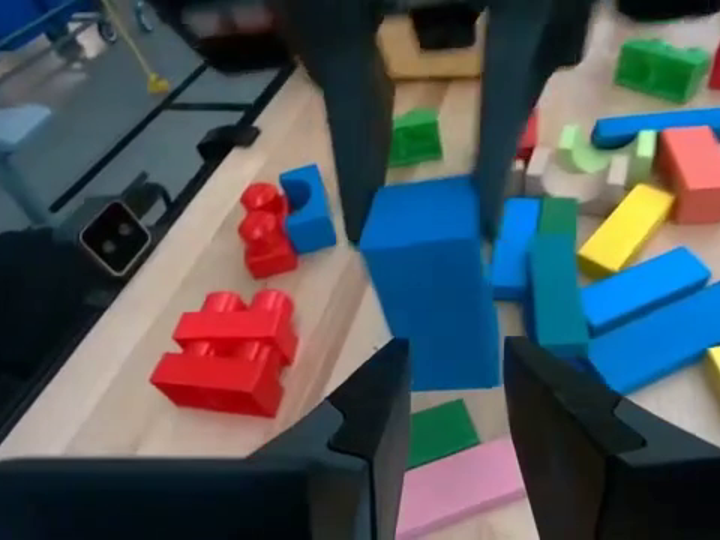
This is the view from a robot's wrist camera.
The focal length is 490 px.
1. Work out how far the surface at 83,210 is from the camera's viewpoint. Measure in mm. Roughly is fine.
359 mm.
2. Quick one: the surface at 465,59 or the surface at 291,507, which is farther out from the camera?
The surface at 465,59.
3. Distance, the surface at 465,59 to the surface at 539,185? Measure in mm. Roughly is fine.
182 mm.
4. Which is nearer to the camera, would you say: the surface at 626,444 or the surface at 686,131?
The surface at 626,444.
